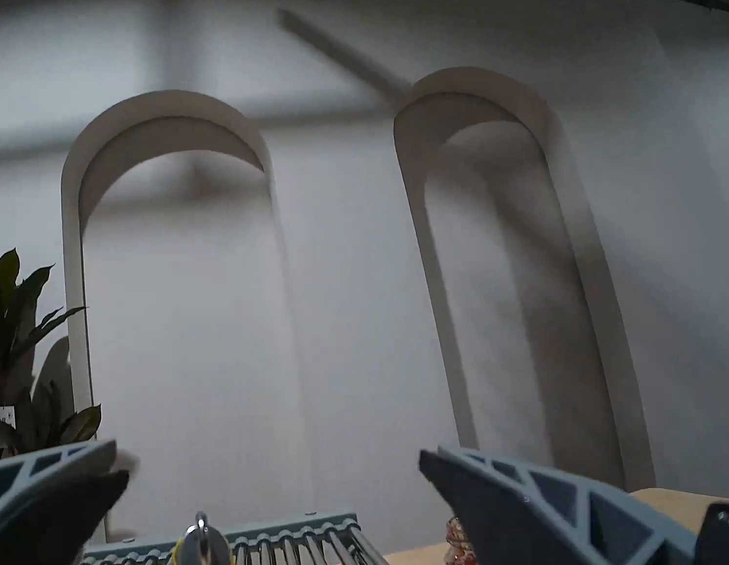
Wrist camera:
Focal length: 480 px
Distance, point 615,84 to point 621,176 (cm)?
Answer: 51 centimeters
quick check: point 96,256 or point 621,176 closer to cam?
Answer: point 96,256
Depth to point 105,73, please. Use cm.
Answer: 172 centimeters
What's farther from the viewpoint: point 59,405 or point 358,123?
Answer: point 358,123
